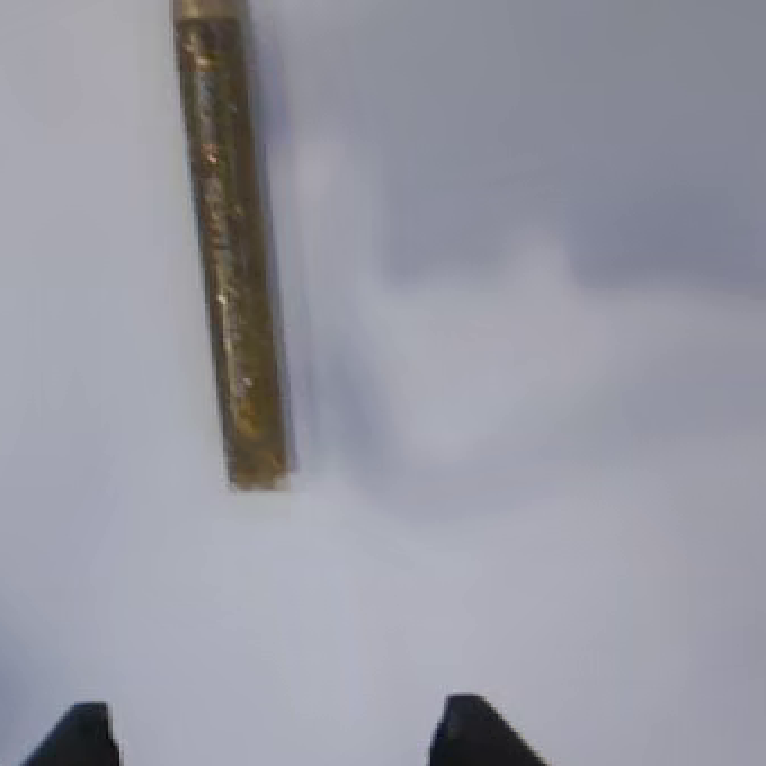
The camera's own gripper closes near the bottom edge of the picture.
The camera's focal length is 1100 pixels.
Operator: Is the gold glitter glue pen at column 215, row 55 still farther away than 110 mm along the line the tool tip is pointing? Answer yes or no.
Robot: Yes
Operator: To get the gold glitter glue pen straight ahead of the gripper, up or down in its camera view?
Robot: Up
